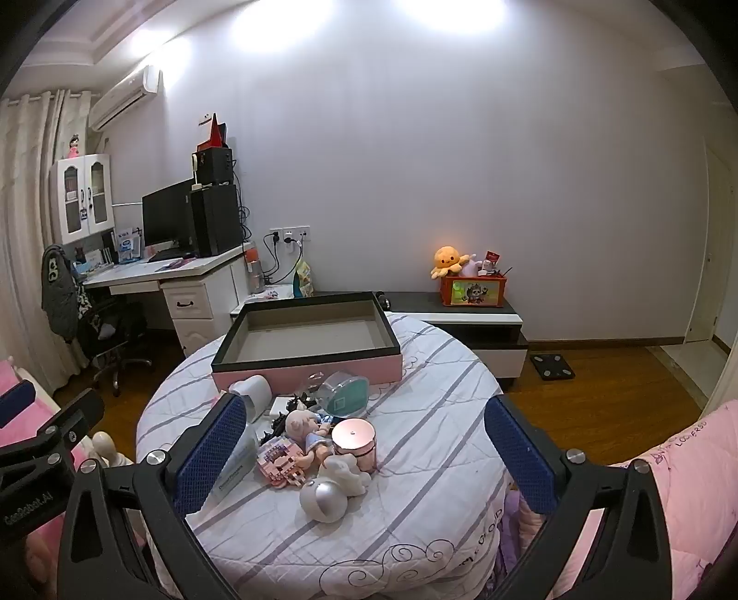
From where the picture was taken, the doll seen at (307, 429) is about 0.30 m away.
Of the toy box seen at (473, 291) and the pink round jar seen at (354, 443), the camera is closer to the pink round jar.
Measured from the camera, the silver-white ball toy seen at (325, 499) is 0.21 m away.
The scale seen at (551, 367) is farther from the camera than the low black-and-white cabinet seen at (471, 323) by 0.20 m.
